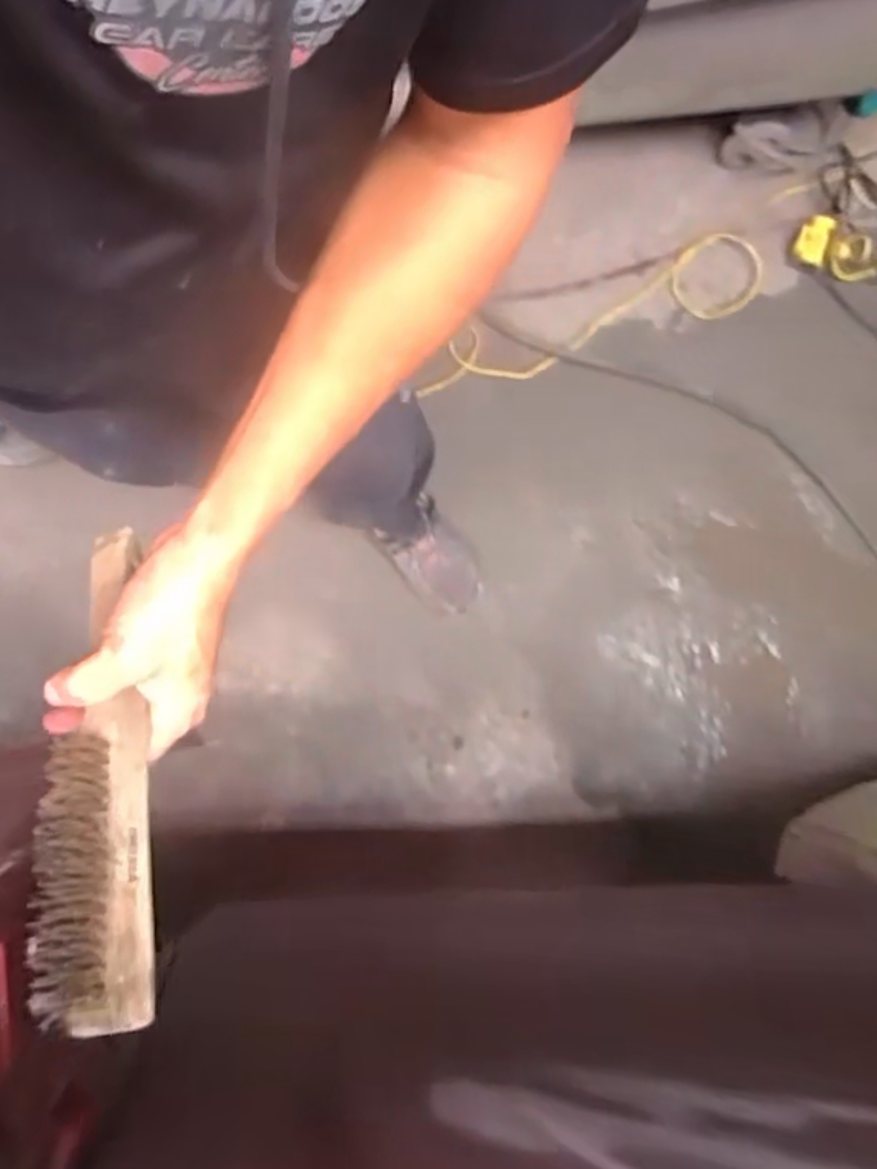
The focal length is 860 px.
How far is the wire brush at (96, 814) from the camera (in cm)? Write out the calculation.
Edges: (99, 538), (99, 1036)
Actual size across the line of sight: about 25.1 cm
Size in pixels = 1036 - 538 = 498 px
Depth = focal length * actual size / size in pixels = 860 * 25.1 / 498 = 43.3 cm
